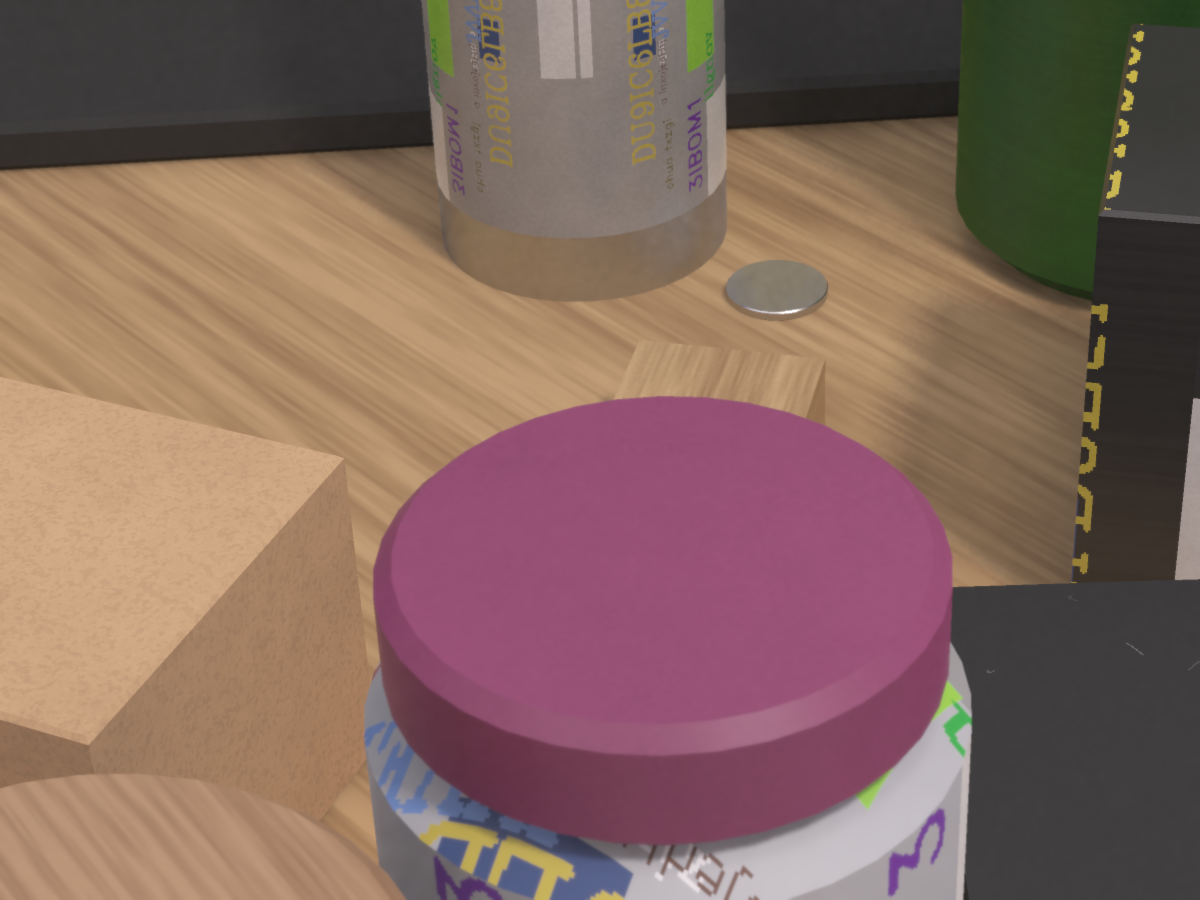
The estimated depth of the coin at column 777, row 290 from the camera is 54.8 centimetres.
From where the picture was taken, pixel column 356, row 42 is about 62.5 centimetres away.
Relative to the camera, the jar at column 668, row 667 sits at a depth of 25.4 centimetres.
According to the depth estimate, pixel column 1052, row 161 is 52.5 centimetres from the camera.
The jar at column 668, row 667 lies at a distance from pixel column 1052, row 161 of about 29.3 centimetres.
